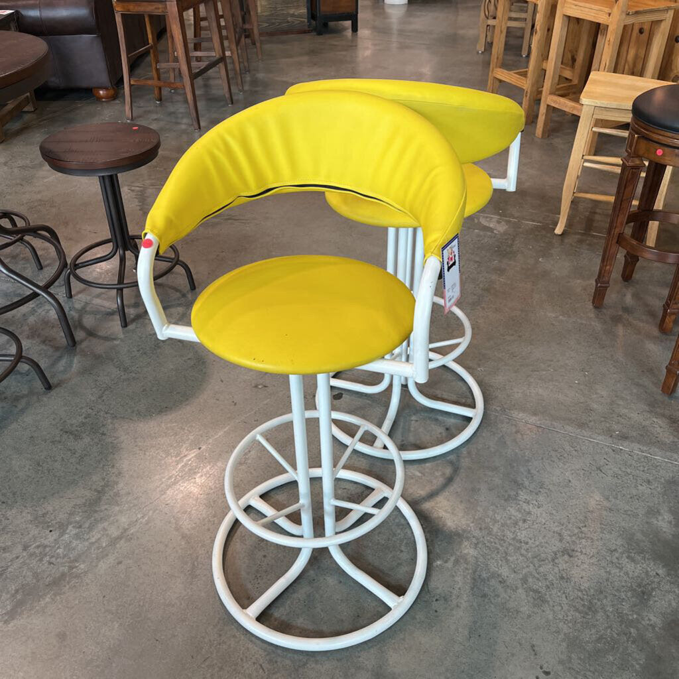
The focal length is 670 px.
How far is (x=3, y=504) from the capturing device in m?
1.92

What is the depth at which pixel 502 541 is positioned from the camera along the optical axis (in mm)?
1786

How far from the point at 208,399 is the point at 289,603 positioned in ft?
2.74

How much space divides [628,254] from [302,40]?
477 cm

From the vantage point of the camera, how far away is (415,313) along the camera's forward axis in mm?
1160

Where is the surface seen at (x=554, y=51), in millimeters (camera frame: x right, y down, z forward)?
(1286, -1728, 4023)

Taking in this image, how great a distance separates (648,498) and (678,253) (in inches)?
37.3

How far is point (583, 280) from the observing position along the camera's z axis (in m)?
2.88

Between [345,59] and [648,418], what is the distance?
15.1ft

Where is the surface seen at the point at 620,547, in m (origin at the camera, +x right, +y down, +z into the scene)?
(0.74, 0.55, 1.76)

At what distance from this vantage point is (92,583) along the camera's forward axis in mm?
1703

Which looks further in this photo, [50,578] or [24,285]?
[24,285]

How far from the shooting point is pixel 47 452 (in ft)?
6.86

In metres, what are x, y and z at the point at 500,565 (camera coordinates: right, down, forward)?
(0.41, 0.58, 1.72)

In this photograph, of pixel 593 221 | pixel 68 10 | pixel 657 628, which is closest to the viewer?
pixel 657 628

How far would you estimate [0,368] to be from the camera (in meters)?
2.44

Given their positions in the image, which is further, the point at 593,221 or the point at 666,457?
the point at 593,221

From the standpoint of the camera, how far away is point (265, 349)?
4.03 ft

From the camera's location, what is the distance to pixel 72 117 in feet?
15.3

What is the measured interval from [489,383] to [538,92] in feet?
9.80

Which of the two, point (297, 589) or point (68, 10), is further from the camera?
point (68, 10)

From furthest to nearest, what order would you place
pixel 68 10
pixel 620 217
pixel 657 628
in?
pixel 68 10 → pixel 620 217 → pixel 657 628

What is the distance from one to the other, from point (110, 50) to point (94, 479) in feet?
12.7
